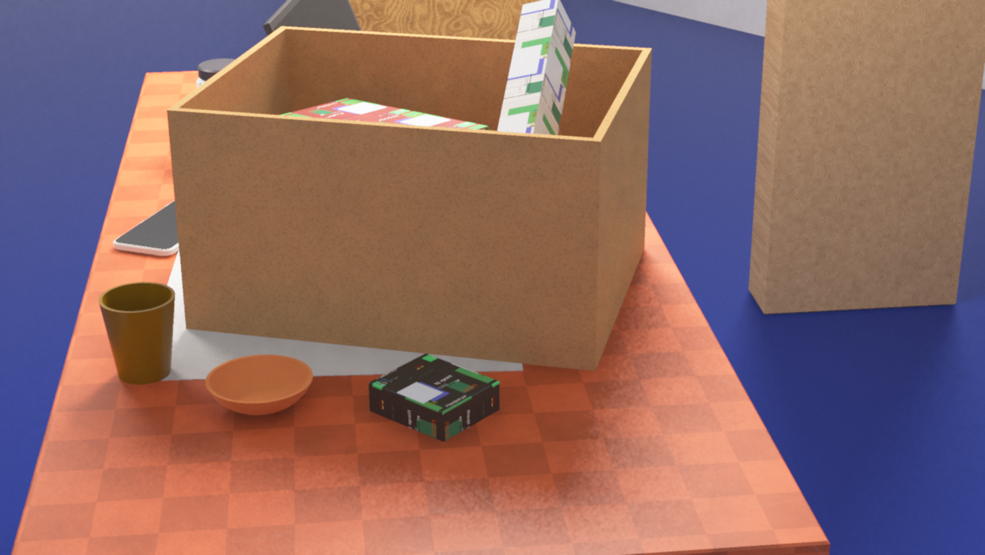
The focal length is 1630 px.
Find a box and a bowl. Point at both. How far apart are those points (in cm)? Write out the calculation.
Box: pixel (434, 396), depth ≈ 138.2 cm
Bowl: pixel (259, 383), depth ≈ 145.8 cm
Difference in the image plane ≈ 15.9 cm
Depth difference = 145.8 - 138.2 = 7.6 cm
Straight-line distance = √(difference in the image plane² + depth difference²) = √(15.9² + 7.6²) = 17.6 cm
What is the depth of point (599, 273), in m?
1.46
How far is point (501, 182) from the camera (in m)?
1.44
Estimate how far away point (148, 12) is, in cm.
568.8
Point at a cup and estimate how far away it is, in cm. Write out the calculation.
Position in the image: (140, 329)
Opposite edges: (136, 282), (136, 384)
Span in the image = 384 - 282 = 102 px
Real span ≈ 9.5 cm
Distance from the camera = focal length × real span / span in the image = 1630 × 9.5 / 102 = 151.8 cm
